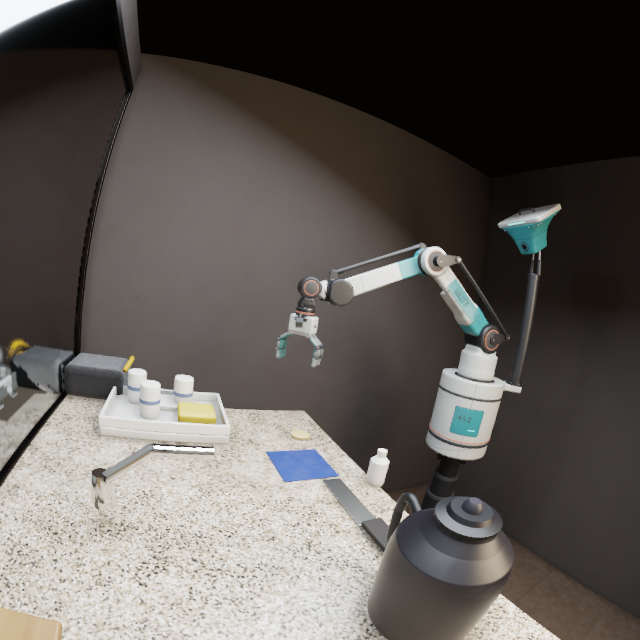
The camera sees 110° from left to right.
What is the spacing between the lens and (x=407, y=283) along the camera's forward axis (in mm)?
2035

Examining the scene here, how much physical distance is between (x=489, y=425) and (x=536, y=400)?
0.873m

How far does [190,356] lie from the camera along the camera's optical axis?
1571 mm

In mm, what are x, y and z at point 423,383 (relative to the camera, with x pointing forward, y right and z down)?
(2214, 723, 444)

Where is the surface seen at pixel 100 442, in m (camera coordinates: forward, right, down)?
(0.799, -0.660, 0.368)

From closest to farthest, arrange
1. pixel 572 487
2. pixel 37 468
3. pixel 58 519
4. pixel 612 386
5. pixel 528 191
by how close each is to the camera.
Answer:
pixel 58 519 < pixel 37 468 < pixel 612 386 < pixel 572 487 < pixel 528 191

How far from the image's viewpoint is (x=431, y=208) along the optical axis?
2.039 metres

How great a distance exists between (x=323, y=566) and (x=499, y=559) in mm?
358

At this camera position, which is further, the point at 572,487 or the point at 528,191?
the point at 528,191

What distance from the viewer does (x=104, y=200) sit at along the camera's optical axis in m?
1.286

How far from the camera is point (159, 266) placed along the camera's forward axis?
145.0cm

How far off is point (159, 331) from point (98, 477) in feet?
3.619

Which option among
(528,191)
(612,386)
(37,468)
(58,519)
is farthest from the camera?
(528,191)

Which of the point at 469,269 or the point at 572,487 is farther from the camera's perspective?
the point at 469,269

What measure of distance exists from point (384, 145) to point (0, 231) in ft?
6.457

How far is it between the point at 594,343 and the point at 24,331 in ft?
8.272

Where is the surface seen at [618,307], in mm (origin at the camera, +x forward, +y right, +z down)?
(1323, 1667, -70)

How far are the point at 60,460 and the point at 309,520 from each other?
68.0 cm

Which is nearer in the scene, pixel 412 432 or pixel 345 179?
pixel 345 179

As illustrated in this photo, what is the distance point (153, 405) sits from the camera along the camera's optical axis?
97.5 centimetres

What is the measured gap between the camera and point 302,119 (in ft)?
5.292

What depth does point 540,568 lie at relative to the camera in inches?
51.67

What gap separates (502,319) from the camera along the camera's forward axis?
83.23 inches
